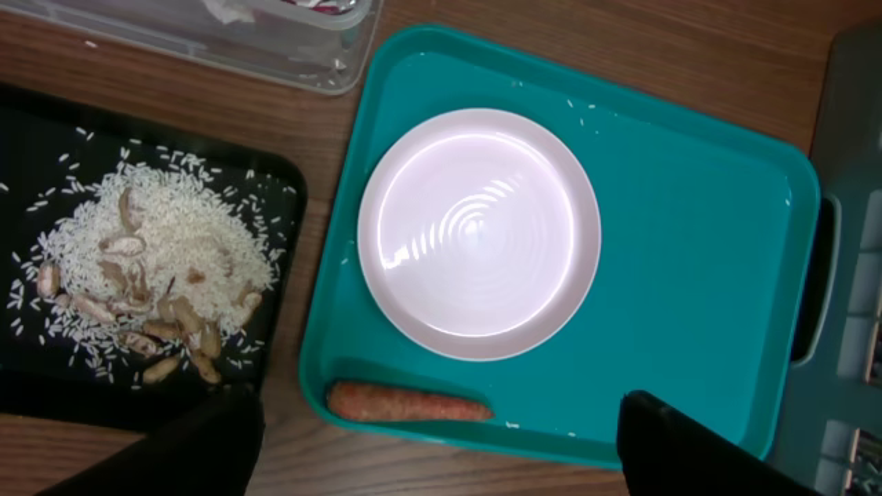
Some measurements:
Question: width of the white bowl at (478, 215) (millimeters)? A rough figure will do.
Answer: 189 millimeters

